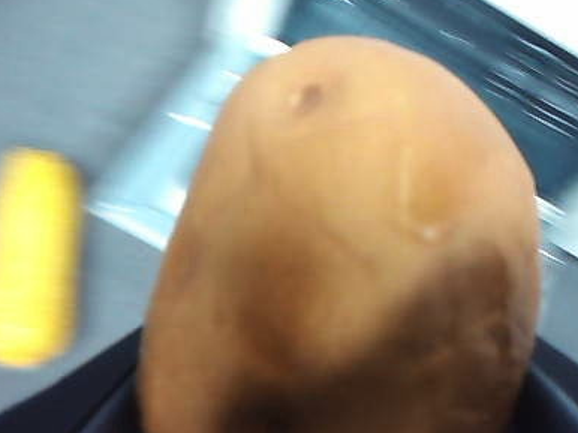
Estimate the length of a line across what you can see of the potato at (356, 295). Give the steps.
Physical span: about 5.3 cm
Edges: (153, 295), (539, 295)
Span in the image = 539 - 153 = 386 px
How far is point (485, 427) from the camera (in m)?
0.088
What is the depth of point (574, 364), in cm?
10.9
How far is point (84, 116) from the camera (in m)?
0.472
